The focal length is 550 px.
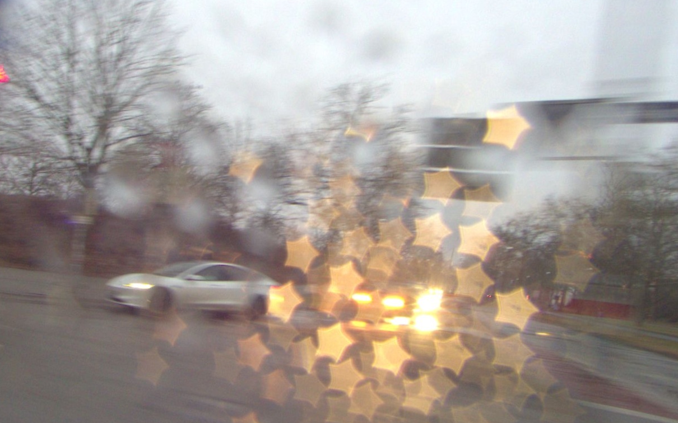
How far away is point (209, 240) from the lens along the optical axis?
34750 millimetres

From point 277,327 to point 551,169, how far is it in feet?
28.5

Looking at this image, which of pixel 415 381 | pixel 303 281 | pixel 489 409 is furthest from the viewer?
pixel 303 281

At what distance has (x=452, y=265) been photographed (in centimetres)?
1366

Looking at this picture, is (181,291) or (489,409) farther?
(181,291)

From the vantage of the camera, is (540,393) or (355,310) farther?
(355,310)

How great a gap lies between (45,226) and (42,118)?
17.6 ft

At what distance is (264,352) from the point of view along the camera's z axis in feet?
31.3

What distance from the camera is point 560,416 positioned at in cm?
767

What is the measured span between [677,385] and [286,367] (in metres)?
9.96

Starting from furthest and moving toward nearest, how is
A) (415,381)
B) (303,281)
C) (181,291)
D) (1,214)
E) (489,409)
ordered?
(303,281), (1,214), (181,291), (415,381), (489,409)

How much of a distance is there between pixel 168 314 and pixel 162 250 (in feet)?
52.8

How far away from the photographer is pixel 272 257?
1817 inches

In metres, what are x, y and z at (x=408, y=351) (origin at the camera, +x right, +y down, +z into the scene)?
(1.44, 2.85, 11.76)

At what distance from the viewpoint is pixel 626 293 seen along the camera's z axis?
5.60 metres

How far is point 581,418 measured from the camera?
5.57 metres

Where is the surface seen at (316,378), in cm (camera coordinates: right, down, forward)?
(-33, 233, 787)

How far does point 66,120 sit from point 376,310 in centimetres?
1620

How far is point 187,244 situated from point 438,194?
22.8 meters

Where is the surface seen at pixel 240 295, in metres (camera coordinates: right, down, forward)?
(-2.57, 2.10, 14.07)

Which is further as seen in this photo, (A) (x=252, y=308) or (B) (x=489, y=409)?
(A) (x=252, y=308)

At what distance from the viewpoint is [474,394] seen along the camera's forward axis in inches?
327

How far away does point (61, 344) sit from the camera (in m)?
7.52
